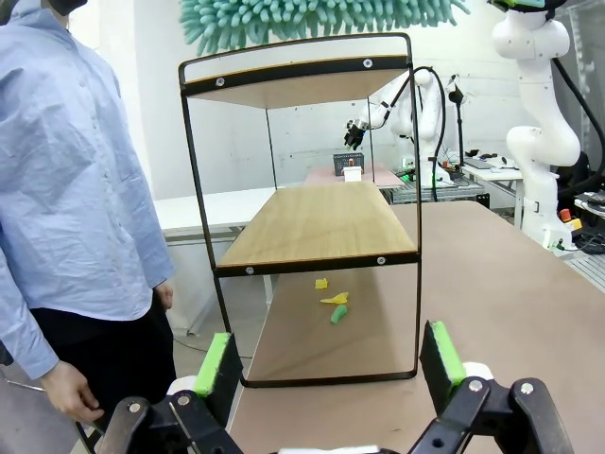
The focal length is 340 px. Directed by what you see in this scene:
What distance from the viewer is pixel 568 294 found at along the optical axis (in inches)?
18.01

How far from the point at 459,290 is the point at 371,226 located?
25.1 cm

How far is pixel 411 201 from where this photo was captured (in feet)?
6.42

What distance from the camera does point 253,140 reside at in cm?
335.3

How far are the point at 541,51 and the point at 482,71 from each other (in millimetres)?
3016

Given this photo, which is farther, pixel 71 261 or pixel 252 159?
pixel 252 159

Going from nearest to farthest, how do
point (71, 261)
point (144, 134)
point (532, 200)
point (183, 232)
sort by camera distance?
point (71, 261) < point (532, 200) < point (183, 232) < point (144, 134)

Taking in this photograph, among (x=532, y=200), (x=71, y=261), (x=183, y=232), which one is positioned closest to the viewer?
(x=71, y=261)

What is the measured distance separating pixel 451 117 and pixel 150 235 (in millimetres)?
3032

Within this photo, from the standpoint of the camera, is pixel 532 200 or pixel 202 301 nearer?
pixel 532 200

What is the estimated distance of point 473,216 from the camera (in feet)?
2.98

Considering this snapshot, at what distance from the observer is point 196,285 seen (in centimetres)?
206.9

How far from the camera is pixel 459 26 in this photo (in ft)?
9.31

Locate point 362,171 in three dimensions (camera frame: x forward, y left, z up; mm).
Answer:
(2153, -343, 473)

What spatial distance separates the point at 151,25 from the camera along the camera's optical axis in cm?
164.4

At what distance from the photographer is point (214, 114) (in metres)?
2.77

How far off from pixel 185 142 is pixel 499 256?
212.2cm

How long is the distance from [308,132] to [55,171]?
314.8cm

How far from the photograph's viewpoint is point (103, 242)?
45.7cm

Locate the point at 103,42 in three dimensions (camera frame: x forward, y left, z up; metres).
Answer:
(1.482, 1.201, 1.181)

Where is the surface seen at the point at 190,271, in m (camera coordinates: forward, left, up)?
(2.009, 0.733, -0.167)

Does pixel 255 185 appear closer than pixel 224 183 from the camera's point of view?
No

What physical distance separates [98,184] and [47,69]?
20.3 centimetres
